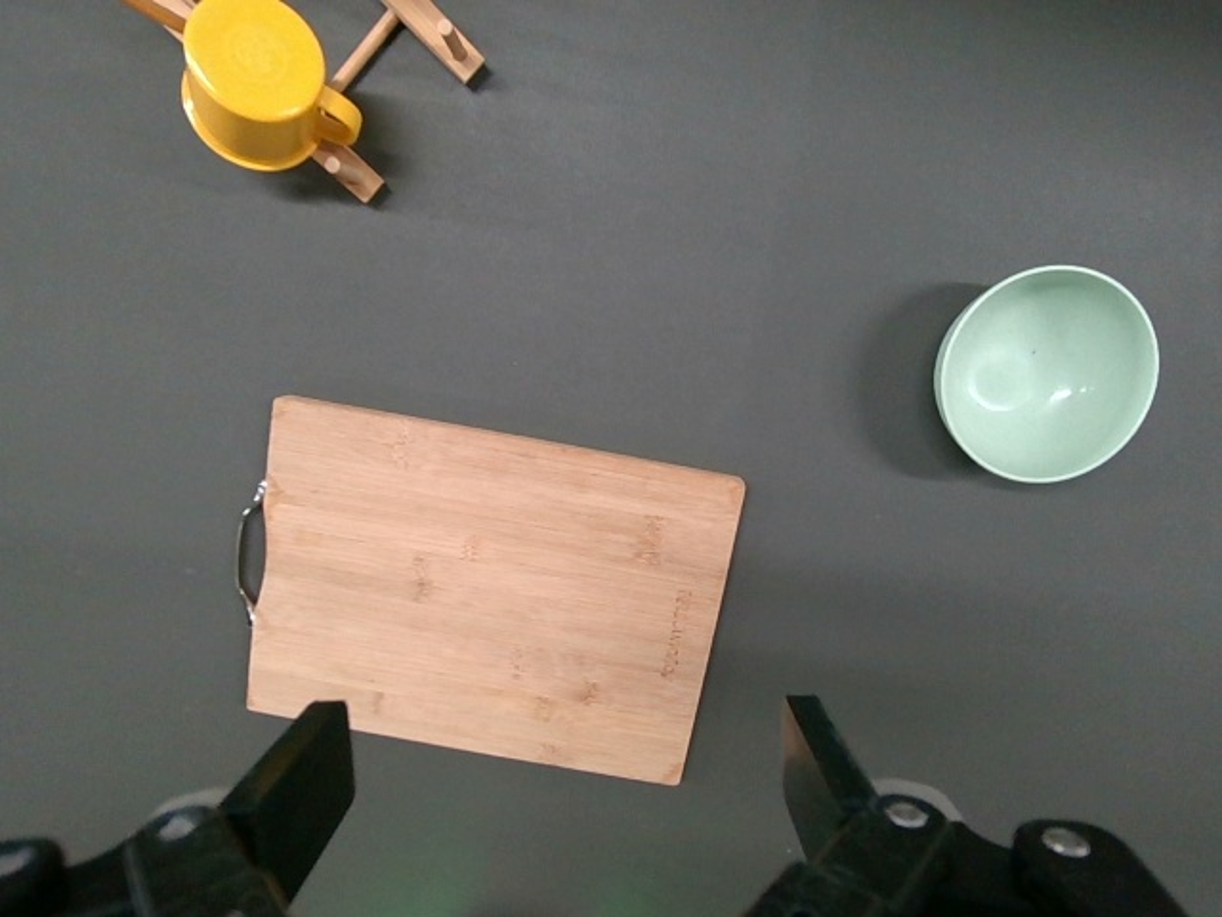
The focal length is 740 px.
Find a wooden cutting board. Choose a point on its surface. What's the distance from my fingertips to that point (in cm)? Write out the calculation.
Where the fingertips would meet: at (570, 746), depth ≈ 16.4 cm
Wooden cutting board: at (499, 593), depth ≈ 52.9 cm
Ahead = object depth - fingertip depth = 52.9 - 16.4 = 36.5 cm
Right of the fingertips ≈ -7.4 cm
Down from the fingertips ≈ 2.8 cm
Straight-line distance = sqrt(ahead^2 + right^2 + down^2) = sqrt(36.5^2 + (-7.4)^2 + 2.8^2) = 37.3 cm
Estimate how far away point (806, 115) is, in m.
0.479
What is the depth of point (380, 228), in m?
0.496
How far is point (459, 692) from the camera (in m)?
0.544
